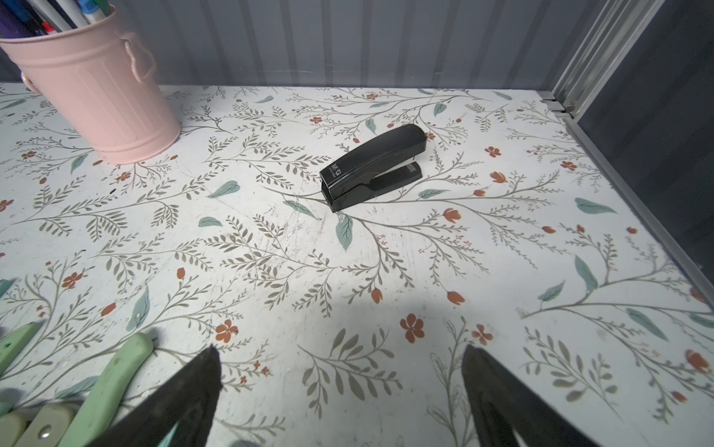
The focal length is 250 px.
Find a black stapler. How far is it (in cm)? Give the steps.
Pixel: (373, 166)
Opposite edges: (365, 143), (386, 192)
Apparent span = sqrt((386 - 365)**2 + (192 - 143)**2) = 53 px
Actual span ~ 4.9 cm
Depth = focal length * actual span / apparent span = 250 * 4.9 / 53 = 23.1 cm
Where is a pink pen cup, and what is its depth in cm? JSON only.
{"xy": [92, 88], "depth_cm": 23.0}
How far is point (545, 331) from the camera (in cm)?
17.1
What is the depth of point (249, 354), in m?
0.17
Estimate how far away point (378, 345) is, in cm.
16.7
